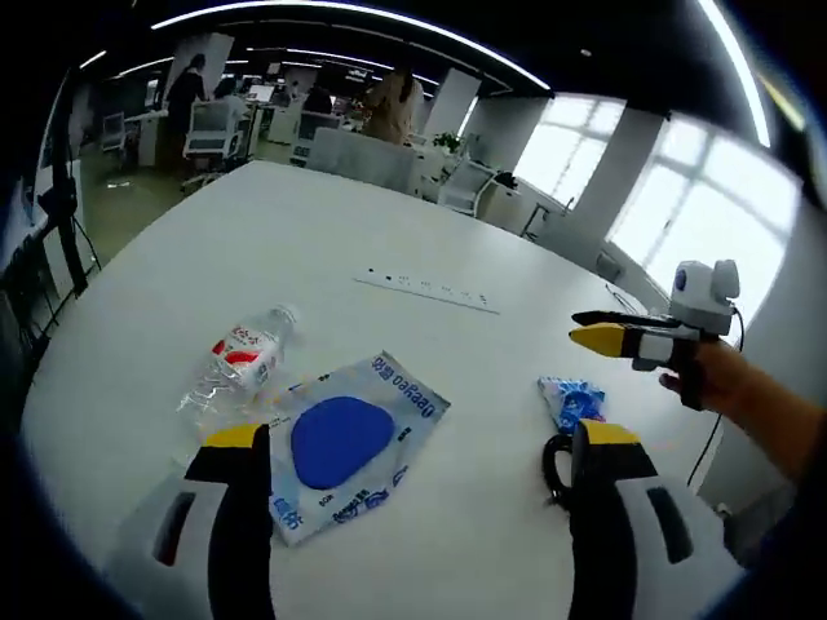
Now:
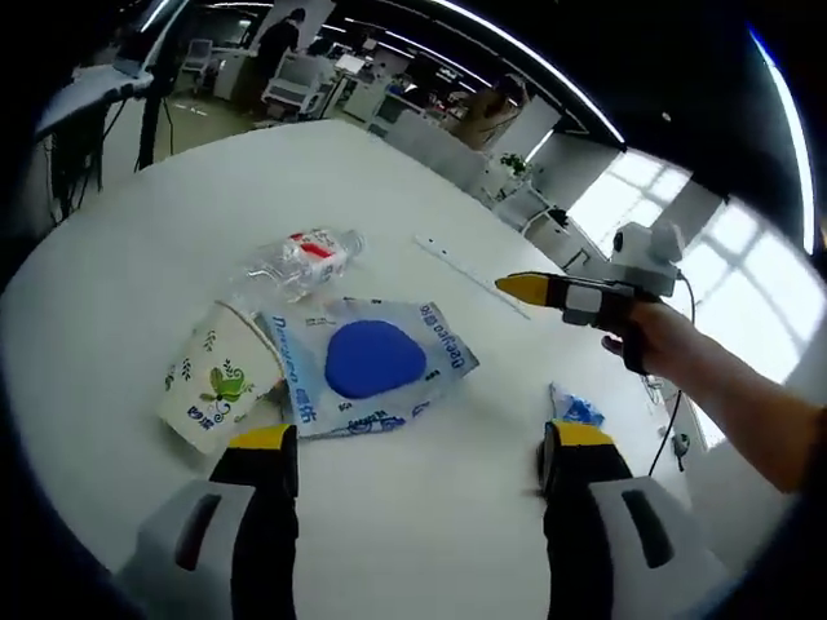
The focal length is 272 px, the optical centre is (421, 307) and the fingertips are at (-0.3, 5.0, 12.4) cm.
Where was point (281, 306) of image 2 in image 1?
[234, 417]
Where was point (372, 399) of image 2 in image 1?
[350, 481]
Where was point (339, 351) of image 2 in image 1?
[302, 447]
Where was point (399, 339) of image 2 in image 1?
[359, 408]
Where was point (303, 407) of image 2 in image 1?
[287, 515]
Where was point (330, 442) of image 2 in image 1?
[318, 539]
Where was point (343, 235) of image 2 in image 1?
[267, 321]
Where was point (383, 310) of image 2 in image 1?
[333, 384]
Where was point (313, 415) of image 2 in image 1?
[299, 519]
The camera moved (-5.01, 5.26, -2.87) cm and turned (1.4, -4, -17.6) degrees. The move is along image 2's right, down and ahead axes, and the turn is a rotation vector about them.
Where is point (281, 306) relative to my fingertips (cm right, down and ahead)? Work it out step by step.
Match in image 1: (234, 417)
Lens distortion: too large to triangulate
Depth ≈ 21.4 cm
Right of the camera ≈ -12.2 cm
Down from the camera ≈ -0.1 cm
Offset = (right, down, depth) - fingertips = (-12.2, -0.1, 21.4) - (-0.3, 5.0, 12.4) = (-11.9, -5.1, 9.0) cm
Between the fingers? no
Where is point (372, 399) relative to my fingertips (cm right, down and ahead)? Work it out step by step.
Match in image 1: (350, 481)
Lens distortion: too large to triangulate
Depth ≈ 22.5 cm
Right of the camera ≈ -4.2 cm
Down from the camera ≈ 8.1 cm
Offset = (right, down, depth) - fingertips = (-4.2, 8.1, 22.5) - (-0.3, 5.0, 12.4) = (-3.9, 3.1, 10.1) cm
Between the fingers? no
